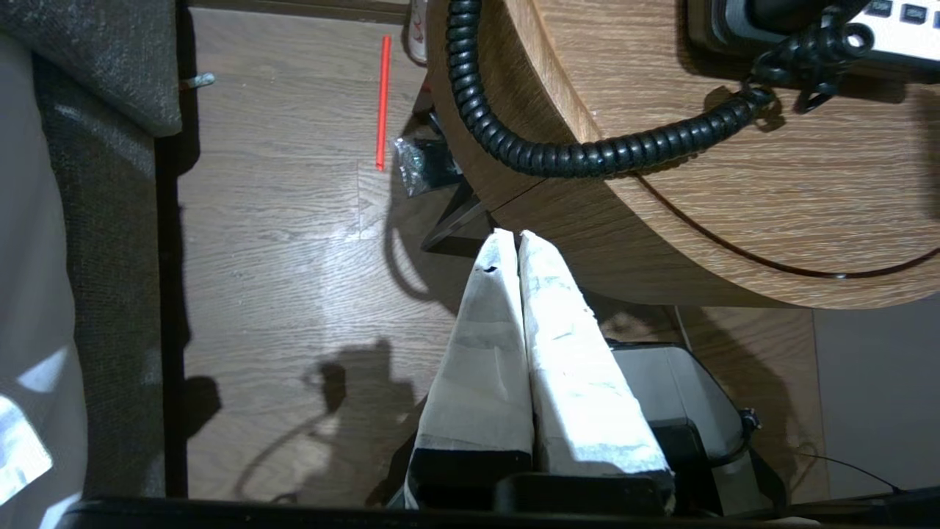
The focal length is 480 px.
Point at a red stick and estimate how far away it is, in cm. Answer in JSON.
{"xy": [386, 39], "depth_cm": 82.4}
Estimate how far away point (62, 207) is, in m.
0.40
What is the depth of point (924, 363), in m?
1.05
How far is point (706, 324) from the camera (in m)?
0.97
